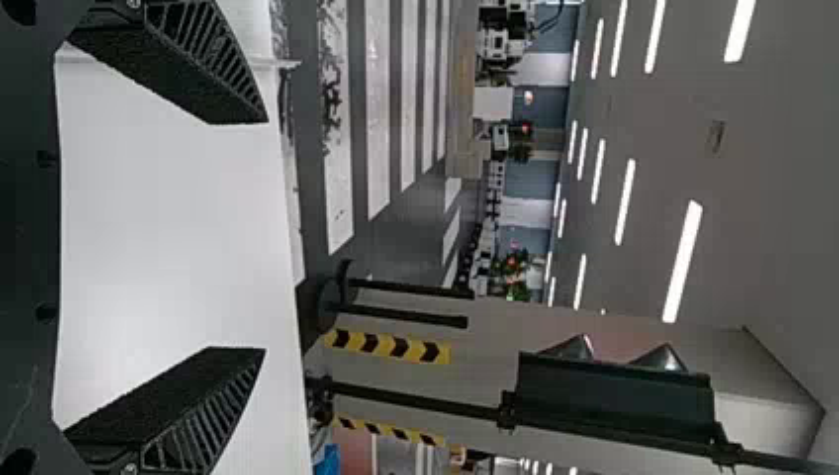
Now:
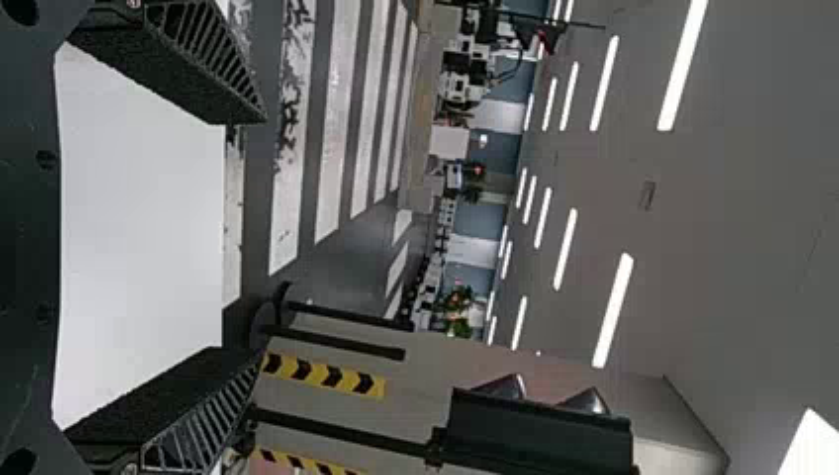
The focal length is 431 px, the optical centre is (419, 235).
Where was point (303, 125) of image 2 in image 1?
[346, 104]
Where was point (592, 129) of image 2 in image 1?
[647, 71]
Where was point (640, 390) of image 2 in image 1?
[717, 344]
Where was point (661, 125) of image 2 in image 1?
[728, 56]
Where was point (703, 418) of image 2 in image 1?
[792, 370]
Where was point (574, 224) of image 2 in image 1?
[633, 175]
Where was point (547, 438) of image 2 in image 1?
[620, 397]
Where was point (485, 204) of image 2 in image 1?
[536, 163]
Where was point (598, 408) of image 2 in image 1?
[673, 365]
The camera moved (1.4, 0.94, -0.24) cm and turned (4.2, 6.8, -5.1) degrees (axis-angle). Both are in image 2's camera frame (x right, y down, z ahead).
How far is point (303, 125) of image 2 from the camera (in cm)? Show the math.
Match in image 1: (346, 104)
Lens distortion: small
With the camera's turn undone = (346, 104) rotated by (-4.2, -6.8, 5.1) degrees = (305, 127)
Shift in x = 305 − 303 = 2 px, too small to triangulate
Depth by eye ≈ 268.5 cm
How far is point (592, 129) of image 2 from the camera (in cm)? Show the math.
Match in image 1: (647, 71)
Lens distortion: small
With the camera's turn undone = (647, 71) rotated by (-4.2, -6.8, 5.1) degrees = (592, 131)
Shift in y = 131 − 129 = 2 px, too small to triangulate
Depth by eye ≈ 607.3 cm
